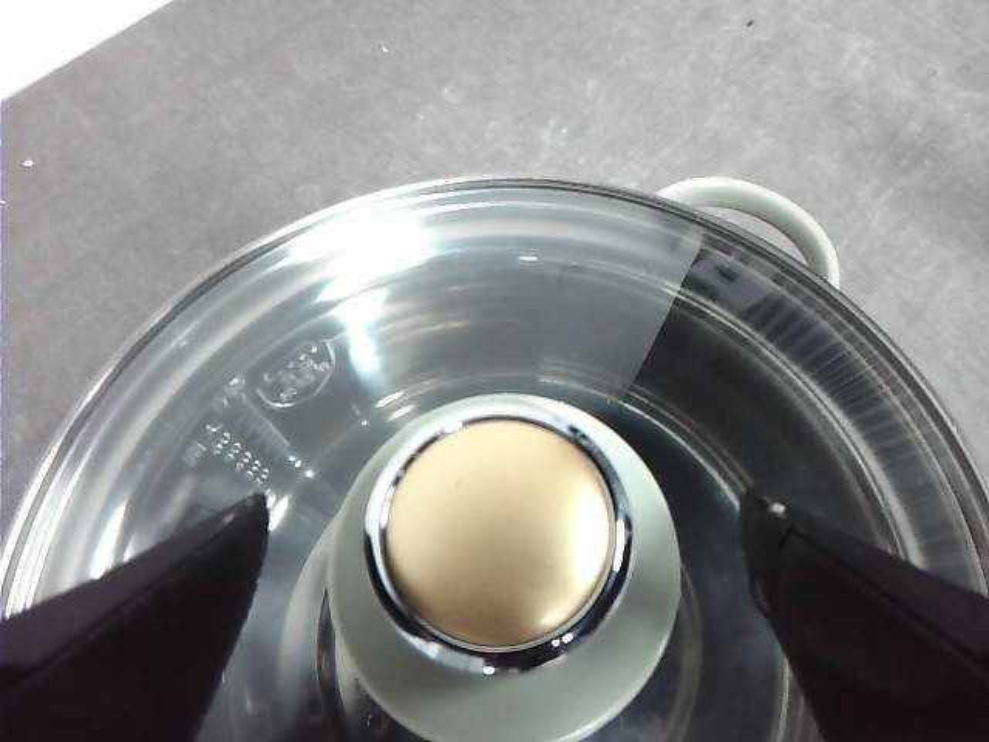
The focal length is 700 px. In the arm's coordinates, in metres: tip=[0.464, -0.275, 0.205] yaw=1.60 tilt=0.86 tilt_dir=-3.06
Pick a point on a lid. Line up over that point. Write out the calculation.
Lid: pixel (620, 305)
Where the gripper would land: (505, 513)
Offset right in the picture ≈ 0.035 m
Offset up in the picture ≈ 0.090 m
Picture right, in the arm's axes = (cos(yaw), sin(yaw)) = (cos(1.60), sin(1.60)) = (-0.029, 1.000)
Picture up, in the arm's axes = (-sin(yaw), cos(yaw)) = (-1.000, -0.029)
Move = offset right * picture right + offset up * picture up = 0.035 * (-0.029, 1.000) + 0.090 * (-1.000, -0.029) = (-0.091, 0.032) m
Target = tip + move = (0.464, -0.275) + (-0.091, 0.032) = (0.373, -0.243) m
Distance to move = sqrt((-0.091)^2 + 0.032^2) = 0.096 m
Lined up to begin with (within 0.02 m)? 0.096 >= 0.02, so no
